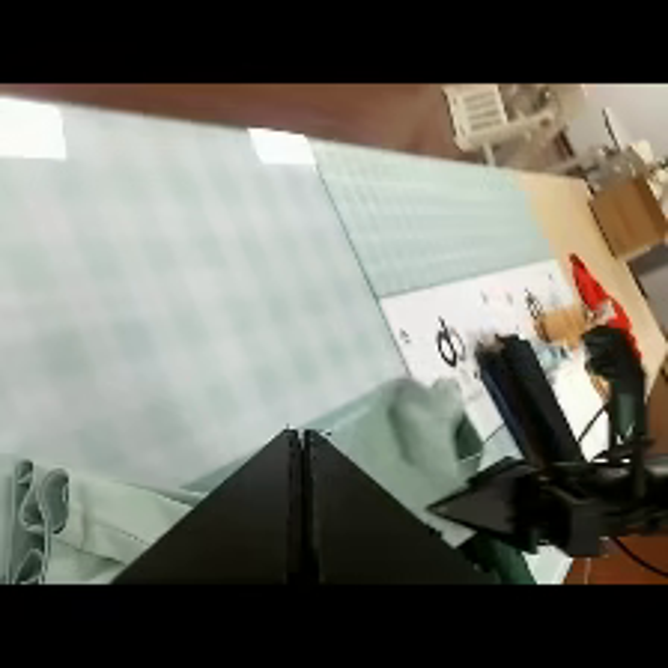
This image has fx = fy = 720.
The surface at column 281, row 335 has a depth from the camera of 31.7 inches.
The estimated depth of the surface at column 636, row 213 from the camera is 98.8 inches.
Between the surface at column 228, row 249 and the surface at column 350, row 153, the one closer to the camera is the surface at column 228, row 249.
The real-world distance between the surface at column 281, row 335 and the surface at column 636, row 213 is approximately 83.4 inches.
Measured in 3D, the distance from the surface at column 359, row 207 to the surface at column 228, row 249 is 14.0 inches.
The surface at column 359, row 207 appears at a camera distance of 42.8 inches.
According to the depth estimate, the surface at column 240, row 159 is 34.5 inches from the camera.
